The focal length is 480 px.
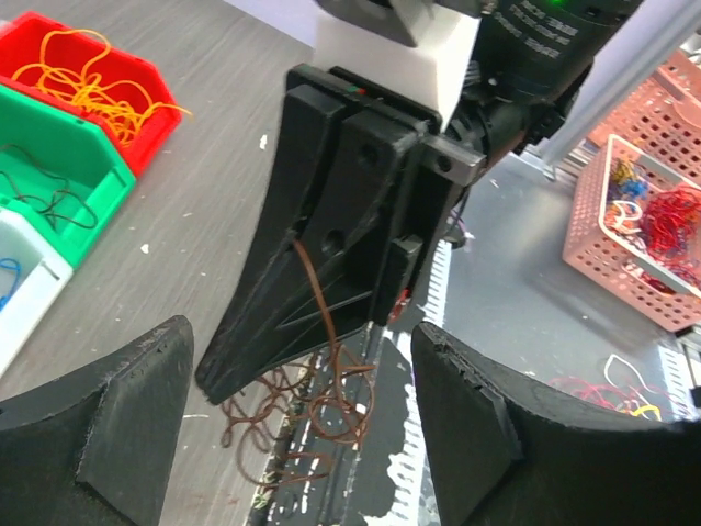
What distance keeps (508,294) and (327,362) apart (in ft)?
0.95

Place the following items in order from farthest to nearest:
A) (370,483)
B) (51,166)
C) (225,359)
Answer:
1. (51,166)
2. (370,483)
3. (225,359)

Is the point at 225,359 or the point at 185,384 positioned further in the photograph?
the point at 225,359

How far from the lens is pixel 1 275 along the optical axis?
14.75 inches

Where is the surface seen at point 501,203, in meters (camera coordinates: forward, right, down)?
(0.753, 0.230, -0.091)

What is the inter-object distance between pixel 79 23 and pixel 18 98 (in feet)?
0.90

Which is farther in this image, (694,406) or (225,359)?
(694,406)

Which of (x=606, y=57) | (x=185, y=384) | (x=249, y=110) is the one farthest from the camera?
(x=606, y=57)

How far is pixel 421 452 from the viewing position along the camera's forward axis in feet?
1.49

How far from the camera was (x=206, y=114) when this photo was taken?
601 millimetres

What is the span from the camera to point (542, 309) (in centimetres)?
64.9

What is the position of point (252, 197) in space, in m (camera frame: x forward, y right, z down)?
(0.553, -0.116, -0.078)

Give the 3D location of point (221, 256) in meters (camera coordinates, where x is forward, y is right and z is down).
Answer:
(0.489, -0.137, -0.007)

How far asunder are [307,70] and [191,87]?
51.8cm

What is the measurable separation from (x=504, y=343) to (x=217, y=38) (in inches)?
23.45

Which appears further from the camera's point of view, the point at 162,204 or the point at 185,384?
the point at 162,204

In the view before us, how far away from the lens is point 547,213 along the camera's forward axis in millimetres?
789

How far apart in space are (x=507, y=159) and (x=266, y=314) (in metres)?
0.75

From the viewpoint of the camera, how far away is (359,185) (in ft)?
0.52

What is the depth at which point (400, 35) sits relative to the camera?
14.7 centimetres

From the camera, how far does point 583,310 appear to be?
2.235 ft

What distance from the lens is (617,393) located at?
613 millimetres

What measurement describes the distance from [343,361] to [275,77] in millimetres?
456
